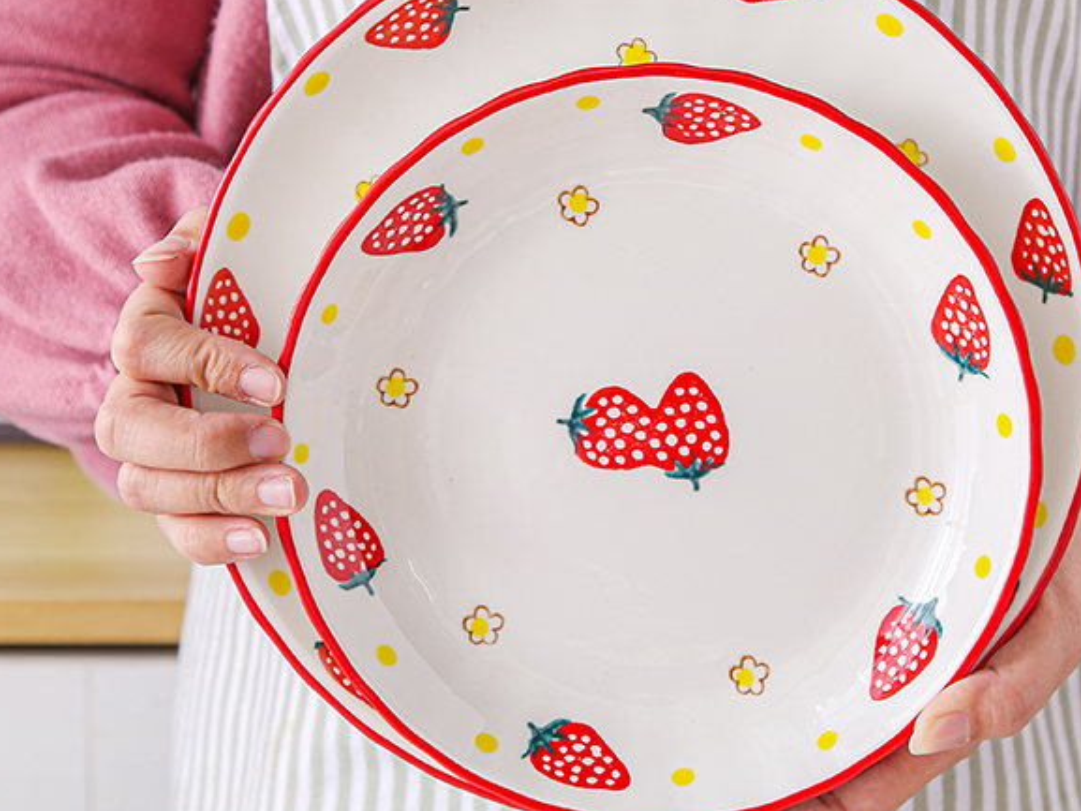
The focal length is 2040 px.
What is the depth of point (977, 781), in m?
0.645
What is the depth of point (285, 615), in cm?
56.2
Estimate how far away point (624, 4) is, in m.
0.581
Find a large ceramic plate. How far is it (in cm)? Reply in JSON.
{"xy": [643, 19], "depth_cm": 58.2}
